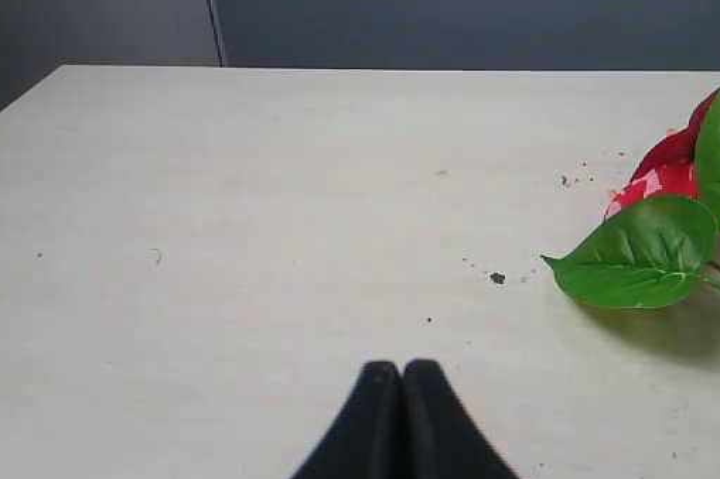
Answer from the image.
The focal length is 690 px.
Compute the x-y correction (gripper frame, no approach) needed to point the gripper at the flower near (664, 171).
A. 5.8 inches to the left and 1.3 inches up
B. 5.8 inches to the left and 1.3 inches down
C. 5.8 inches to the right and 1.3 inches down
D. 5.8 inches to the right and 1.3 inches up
C.
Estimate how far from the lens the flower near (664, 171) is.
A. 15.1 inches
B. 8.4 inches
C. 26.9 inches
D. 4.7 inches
A.
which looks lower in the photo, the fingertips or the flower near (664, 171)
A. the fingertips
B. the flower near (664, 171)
A.
